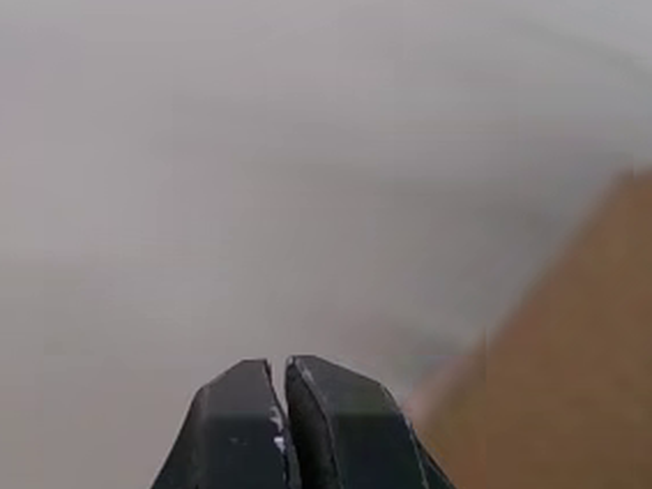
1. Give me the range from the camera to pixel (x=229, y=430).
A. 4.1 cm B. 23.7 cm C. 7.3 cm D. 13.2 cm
C
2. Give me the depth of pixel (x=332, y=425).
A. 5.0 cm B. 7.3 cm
B
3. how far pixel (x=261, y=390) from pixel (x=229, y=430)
0.9 cm
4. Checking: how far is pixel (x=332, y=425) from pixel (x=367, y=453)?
0.4 cm
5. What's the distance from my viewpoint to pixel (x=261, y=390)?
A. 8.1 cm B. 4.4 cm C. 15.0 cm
A
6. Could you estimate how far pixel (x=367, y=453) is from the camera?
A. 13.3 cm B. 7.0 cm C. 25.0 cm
B
